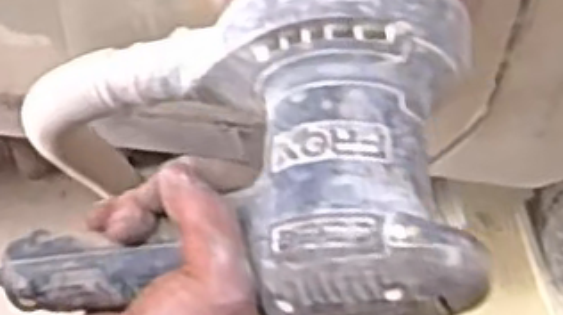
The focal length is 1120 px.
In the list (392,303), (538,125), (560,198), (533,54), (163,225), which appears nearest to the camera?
(392,303)

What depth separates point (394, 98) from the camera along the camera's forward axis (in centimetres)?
49.1

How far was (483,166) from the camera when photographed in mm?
807

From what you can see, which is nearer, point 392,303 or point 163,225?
point 392,303

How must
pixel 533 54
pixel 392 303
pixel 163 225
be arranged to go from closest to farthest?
pixel 392 303 → pixel 163 225 → pixel 533 54

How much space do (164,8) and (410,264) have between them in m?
0.227

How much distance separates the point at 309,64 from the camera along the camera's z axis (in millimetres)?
495

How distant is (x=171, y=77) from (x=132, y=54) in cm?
2.7

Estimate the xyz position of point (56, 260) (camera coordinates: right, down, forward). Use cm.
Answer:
(-10.5, 4.8, 52.5)

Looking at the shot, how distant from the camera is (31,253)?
1.741 ft

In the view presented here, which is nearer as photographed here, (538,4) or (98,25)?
(538,4)

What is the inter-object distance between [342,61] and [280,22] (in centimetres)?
3.3

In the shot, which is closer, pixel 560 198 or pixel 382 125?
pixel 382 125

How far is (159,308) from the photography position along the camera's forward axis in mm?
472

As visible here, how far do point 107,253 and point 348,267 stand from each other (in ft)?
0.406

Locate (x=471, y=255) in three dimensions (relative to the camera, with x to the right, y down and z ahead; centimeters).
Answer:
(7.7, 4.0, 45.4)

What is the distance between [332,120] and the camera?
1.590 ft

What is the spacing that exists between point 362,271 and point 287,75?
0.329 ft

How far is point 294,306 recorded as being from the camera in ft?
1.540

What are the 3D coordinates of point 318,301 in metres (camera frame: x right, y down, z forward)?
(0.015, 0.059, 0.461)

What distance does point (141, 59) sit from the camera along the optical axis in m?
0.563

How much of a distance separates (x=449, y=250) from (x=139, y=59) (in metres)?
0.199

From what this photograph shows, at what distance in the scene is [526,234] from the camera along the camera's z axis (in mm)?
1332
